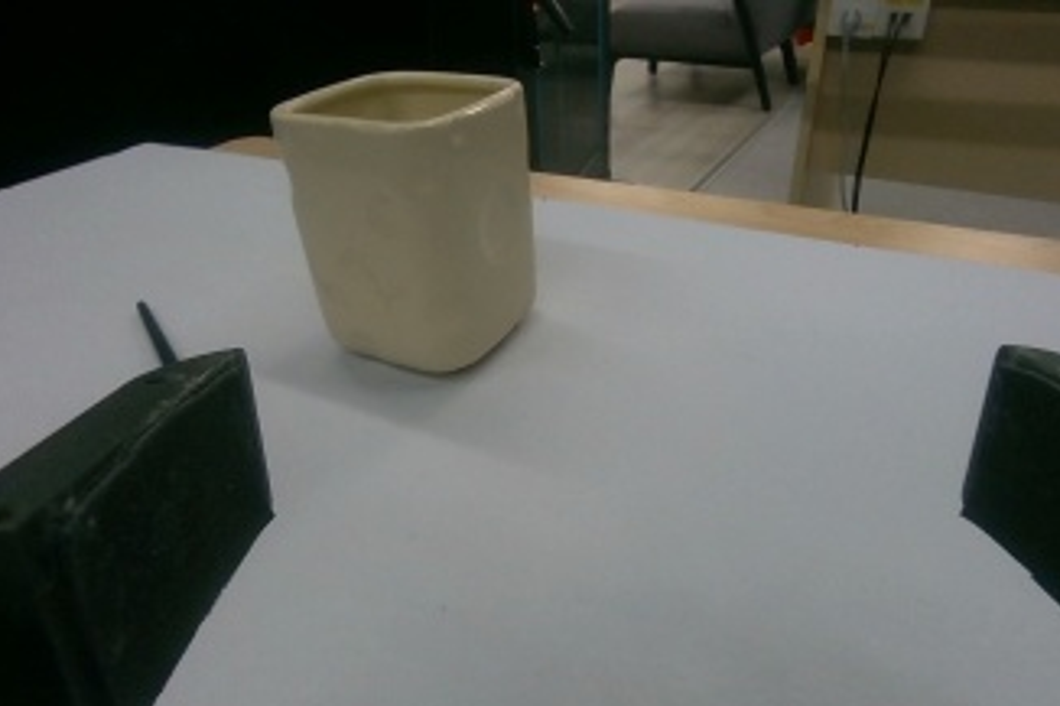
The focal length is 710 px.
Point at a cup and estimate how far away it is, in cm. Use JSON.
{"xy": [404, 138], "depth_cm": 24.5}
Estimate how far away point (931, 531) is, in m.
0.225
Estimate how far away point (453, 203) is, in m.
0.265
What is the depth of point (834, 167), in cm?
151.2
